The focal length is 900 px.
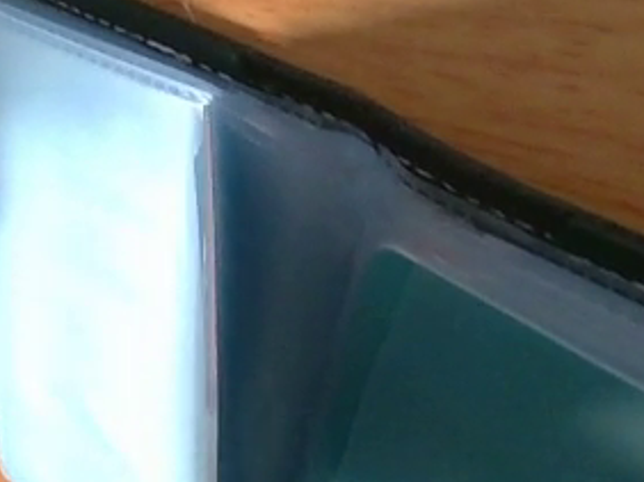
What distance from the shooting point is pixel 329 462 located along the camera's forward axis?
0.106 metres

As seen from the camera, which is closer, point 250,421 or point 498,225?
point 498,225

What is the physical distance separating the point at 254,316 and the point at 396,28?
35mm

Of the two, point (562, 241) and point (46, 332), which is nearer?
point (562, 241)

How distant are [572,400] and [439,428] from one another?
16mm

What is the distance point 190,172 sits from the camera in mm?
102

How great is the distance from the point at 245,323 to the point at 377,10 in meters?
0.038

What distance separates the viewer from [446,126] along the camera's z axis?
9.6cm

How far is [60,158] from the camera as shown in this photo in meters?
0.118

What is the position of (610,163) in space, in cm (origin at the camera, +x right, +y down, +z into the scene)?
(2.6, -0.7, 8.7)

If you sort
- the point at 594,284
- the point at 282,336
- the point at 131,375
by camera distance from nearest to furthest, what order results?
the point at 594,284 < the point at 282,336 < the point at 131,375

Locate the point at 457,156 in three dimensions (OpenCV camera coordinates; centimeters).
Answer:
(1.4, -0.9, 9.6)

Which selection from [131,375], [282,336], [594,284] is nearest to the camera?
[594,284]

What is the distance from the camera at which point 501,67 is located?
0.090m

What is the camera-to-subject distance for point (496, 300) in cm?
8.5

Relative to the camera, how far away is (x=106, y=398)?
0.130 m

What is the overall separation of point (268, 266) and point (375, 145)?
0.058 ft

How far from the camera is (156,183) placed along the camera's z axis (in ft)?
0.350

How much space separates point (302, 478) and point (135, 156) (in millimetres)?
44

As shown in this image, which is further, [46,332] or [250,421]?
[46,332]

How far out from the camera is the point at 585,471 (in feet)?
0.276

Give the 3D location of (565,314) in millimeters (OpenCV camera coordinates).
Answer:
(21, 6, 81)
